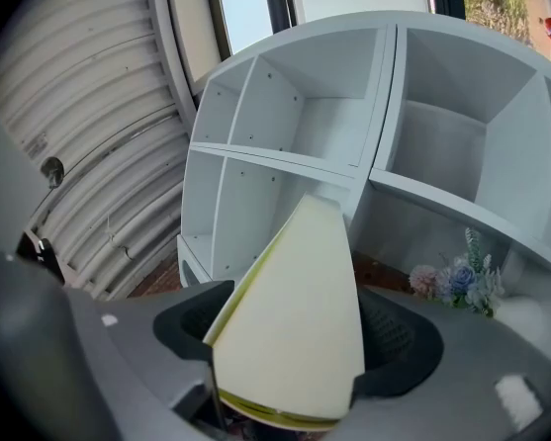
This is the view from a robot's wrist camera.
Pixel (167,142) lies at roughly 1139mm from the camera.
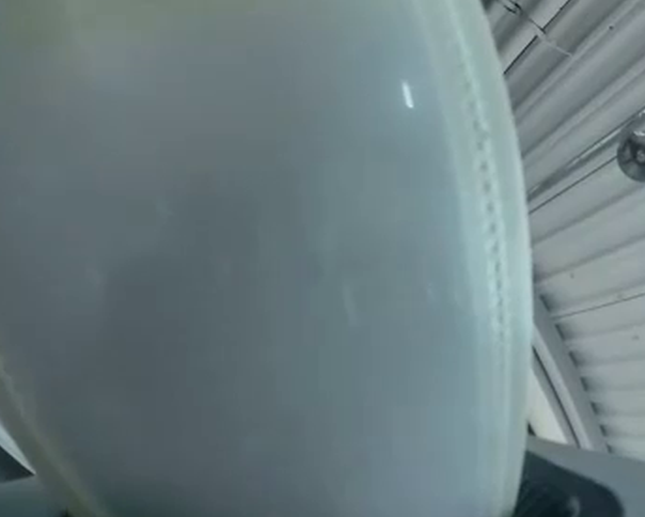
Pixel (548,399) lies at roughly 1418mm from the camera.
